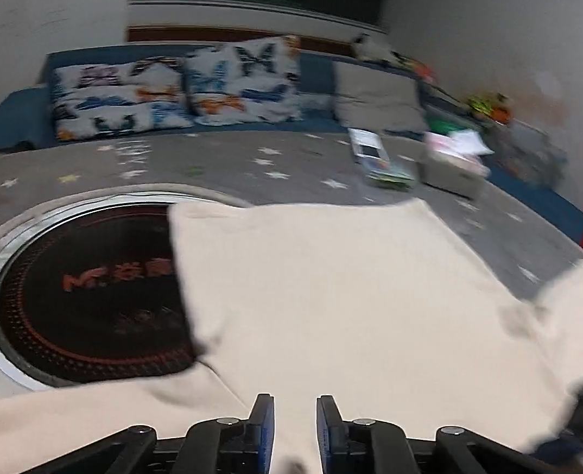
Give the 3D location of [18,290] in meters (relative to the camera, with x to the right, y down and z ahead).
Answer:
(-0.210, 0.032, 0.257)

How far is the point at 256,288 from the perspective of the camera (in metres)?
0.291

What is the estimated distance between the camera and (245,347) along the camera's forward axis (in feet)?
0.770

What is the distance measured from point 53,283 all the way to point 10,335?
61 millimetres

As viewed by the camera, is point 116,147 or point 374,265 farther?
point 116,147

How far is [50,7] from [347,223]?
6.660ft

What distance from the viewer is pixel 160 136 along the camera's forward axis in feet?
1.896

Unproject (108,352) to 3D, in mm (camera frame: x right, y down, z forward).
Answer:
(-115, 68, 225)

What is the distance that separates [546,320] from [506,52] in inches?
98.70

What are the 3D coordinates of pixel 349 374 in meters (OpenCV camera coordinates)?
(0.035, 0.082, 0.229)

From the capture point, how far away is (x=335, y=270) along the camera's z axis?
32.6cm

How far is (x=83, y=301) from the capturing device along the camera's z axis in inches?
10.24

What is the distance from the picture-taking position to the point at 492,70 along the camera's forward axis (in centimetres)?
224.6

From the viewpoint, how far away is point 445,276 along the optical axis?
344 mm

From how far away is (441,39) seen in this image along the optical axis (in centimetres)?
257.5

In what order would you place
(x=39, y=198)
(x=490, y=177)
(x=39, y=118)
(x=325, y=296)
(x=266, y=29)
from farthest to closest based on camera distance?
(x=266, y=29) > (x=490, y=177) > (x=39, y=118) > (x=39, y=198) > (x=325, y=296)

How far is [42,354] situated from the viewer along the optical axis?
8.33 inches

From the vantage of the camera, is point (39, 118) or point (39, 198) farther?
point (39, 118)

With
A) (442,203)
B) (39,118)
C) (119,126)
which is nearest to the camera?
(442,203)

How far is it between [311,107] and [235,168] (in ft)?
6.251

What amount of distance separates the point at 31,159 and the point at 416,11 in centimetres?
311.5

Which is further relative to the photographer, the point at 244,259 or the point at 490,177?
the point at 490,177

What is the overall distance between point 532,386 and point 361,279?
6.26 inches
